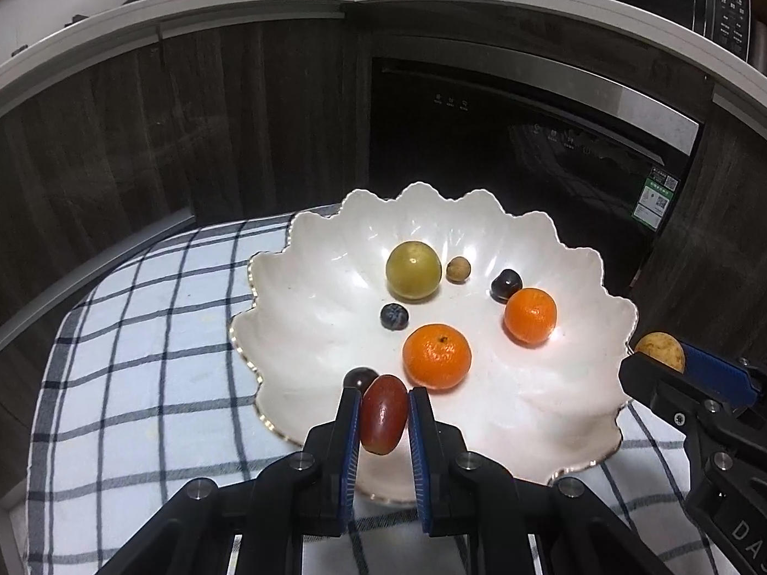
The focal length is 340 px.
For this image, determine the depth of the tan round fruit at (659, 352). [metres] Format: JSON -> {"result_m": 0.103}
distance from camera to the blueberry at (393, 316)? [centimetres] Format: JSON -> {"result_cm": 26.6}
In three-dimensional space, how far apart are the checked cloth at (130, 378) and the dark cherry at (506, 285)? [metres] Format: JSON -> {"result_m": 0.340}
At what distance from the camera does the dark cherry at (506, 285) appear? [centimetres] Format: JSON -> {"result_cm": 28.4}
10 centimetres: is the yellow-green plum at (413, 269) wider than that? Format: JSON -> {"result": false}
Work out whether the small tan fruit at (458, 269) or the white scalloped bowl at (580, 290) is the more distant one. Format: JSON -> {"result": "small tan fruit"}
